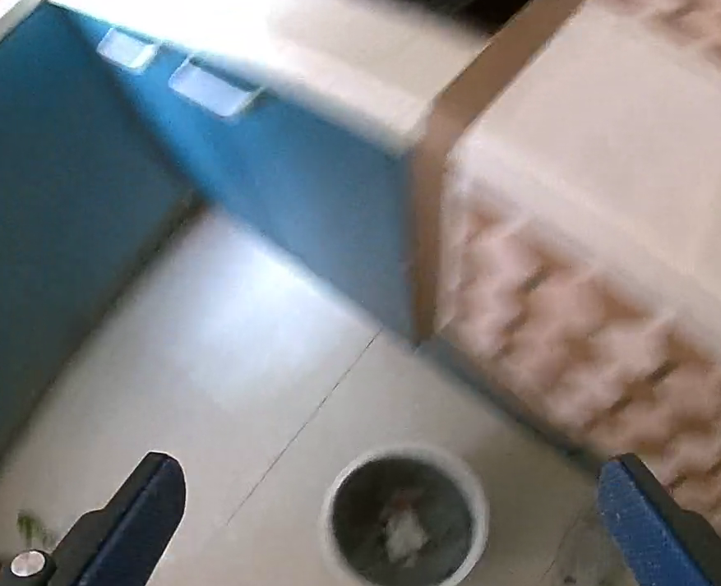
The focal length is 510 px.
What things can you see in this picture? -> There are cabinets with handles, a countertop, a textured wall-like surface, a tiled floor, a round bin and two gripper fingers.
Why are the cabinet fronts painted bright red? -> They aren't red; they're blue.
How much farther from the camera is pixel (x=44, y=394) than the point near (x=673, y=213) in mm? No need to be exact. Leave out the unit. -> 798
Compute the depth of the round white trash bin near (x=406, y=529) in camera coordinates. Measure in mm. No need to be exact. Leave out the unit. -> 810
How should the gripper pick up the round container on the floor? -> Grip its rim and keep it upright.
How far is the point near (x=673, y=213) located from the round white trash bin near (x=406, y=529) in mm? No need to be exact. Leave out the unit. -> 718
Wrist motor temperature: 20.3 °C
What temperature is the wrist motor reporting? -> 20.3 °C
